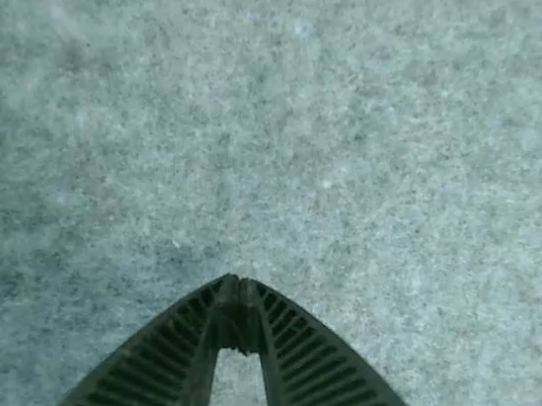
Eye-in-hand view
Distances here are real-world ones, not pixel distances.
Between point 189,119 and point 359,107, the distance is 5.3 cm.
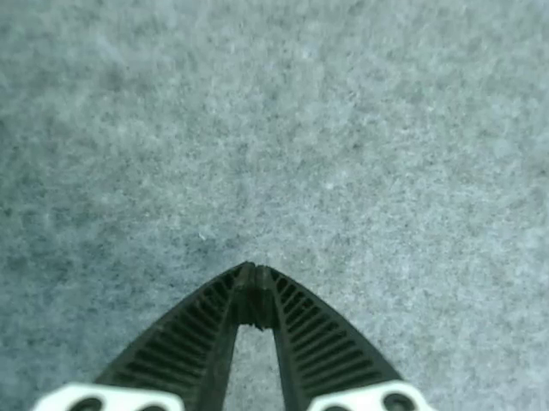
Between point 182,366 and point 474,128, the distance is 13.4 cm.
